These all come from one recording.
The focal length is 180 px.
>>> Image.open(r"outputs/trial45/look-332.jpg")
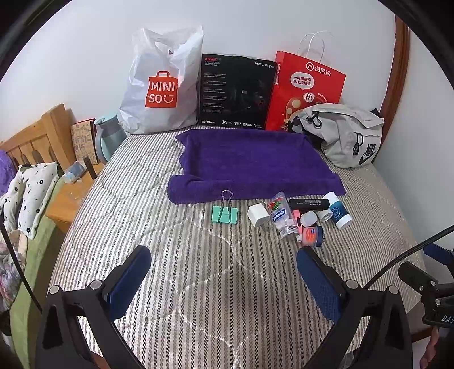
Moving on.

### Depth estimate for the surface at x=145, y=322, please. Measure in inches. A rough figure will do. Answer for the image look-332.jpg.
about 7 in

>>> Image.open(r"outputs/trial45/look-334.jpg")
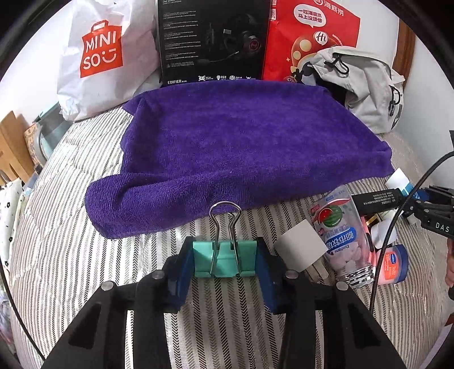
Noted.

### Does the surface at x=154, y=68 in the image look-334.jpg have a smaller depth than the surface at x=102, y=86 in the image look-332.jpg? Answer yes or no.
yes

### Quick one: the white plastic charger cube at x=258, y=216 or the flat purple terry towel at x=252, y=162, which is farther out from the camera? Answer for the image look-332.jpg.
the flat purple terry towel

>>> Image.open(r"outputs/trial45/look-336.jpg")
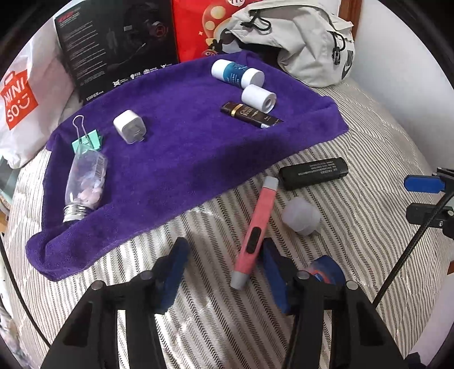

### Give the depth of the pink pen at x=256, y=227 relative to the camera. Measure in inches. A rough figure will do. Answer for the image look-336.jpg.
about 5 in

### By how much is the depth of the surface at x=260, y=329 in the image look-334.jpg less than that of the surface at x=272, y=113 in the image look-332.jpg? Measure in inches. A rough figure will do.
15 in

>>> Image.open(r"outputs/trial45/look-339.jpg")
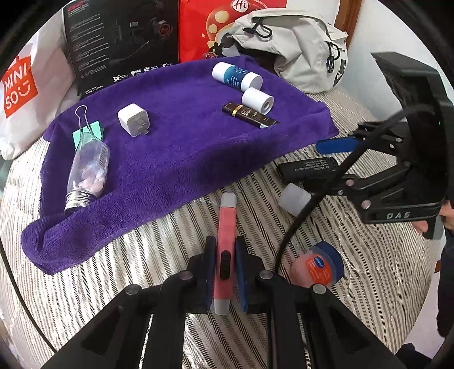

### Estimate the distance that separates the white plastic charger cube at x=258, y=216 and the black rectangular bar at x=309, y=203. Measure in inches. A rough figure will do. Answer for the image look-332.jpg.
about 4 in

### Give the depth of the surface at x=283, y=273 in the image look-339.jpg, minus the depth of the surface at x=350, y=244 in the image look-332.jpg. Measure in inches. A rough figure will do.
-6 in

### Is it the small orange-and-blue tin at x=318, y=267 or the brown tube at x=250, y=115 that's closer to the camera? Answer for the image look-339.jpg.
the small orange-and-blue tin

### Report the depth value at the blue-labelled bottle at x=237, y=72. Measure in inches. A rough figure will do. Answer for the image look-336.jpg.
about 8 in

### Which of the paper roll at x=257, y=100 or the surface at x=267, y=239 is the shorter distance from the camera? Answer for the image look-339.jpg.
the surface at x=267, y=239

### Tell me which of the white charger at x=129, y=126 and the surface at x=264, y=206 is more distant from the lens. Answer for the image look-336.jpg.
the white charger at x=129, y=126

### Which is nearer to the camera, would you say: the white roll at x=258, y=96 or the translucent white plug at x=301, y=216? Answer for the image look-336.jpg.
the translucent white plug

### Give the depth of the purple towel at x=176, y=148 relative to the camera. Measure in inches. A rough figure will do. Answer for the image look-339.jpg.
about 6 in

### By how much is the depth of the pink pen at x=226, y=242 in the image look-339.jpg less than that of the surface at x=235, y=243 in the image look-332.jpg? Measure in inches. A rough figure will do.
6 in

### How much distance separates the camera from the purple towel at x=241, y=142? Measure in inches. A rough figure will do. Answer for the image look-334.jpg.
about 7 in

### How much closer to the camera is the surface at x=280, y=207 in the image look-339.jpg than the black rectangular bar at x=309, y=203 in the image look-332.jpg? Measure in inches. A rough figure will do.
6 in

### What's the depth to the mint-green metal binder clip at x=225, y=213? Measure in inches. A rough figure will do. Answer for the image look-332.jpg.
about 11 in

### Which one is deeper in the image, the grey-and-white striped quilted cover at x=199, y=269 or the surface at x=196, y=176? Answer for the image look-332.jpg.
the surface at x=196, y=176

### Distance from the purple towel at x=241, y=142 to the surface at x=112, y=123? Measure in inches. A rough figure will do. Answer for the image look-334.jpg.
about 9 in

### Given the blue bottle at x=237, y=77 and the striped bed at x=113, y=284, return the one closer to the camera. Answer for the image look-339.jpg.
the striped bed

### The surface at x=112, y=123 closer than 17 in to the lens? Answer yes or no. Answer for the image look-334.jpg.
yes

